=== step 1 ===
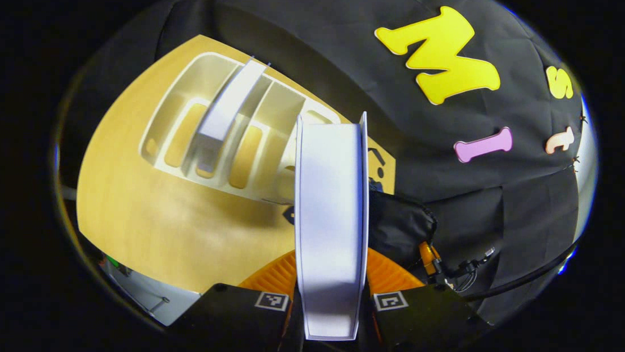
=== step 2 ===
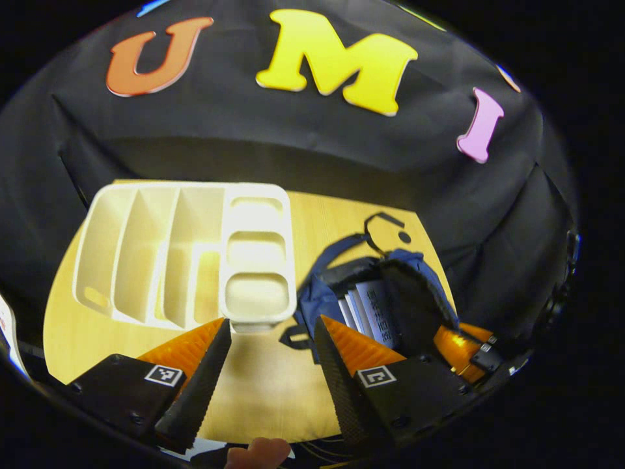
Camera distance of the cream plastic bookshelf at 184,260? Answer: 0.336m
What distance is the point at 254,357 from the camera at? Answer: 0.299m
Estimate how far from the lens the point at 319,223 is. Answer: 0.580m
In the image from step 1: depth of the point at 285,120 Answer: 0.403m
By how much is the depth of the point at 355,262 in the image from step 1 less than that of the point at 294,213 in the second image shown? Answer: 0.478m
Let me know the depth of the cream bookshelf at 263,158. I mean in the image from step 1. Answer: 0.451m
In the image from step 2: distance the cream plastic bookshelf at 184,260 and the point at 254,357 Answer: 0.249m
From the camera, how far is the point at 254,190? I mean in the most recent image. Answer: 0.317m
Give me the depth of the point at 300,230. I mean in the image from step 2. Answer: 0.542m
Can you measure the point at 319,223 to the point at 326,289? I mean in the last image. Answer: 0.235m
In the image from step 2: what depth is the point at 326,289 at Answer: 0.407m
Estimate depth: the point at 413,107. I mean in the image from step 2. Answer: 0.378m
